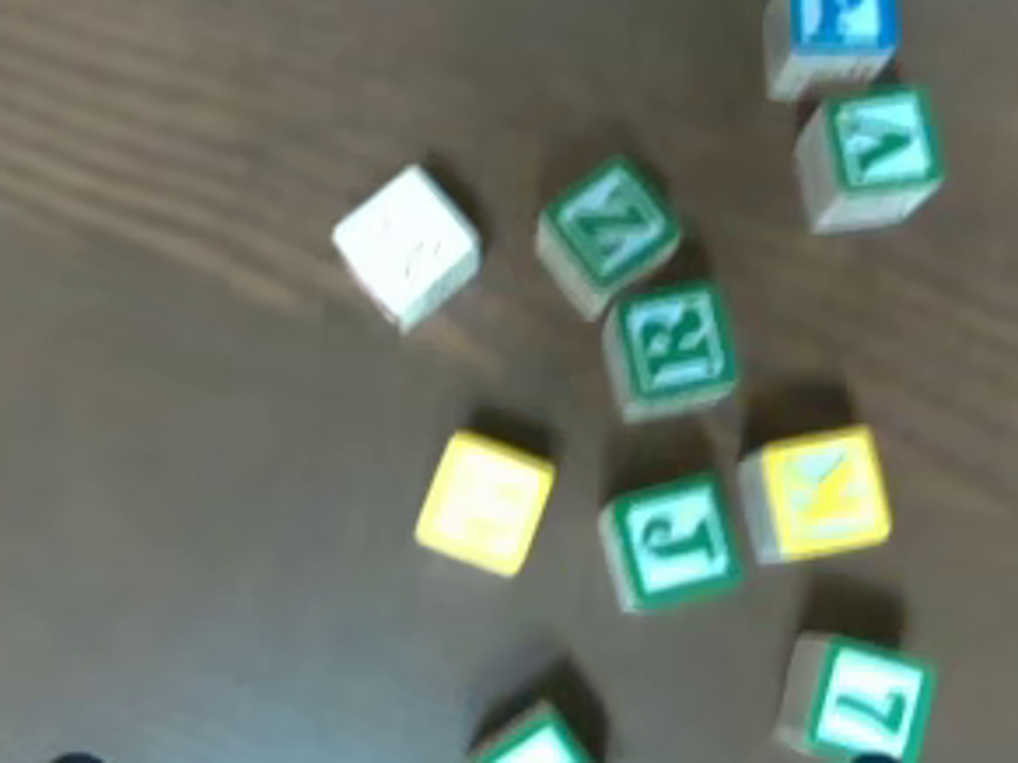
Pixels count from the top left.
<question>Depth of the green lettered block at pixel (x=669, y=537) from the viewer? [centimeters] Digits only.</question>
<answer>30.5</answer>
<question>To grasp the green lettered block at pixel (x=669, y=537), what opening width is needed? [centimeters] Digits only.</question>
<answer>3.3</answer>
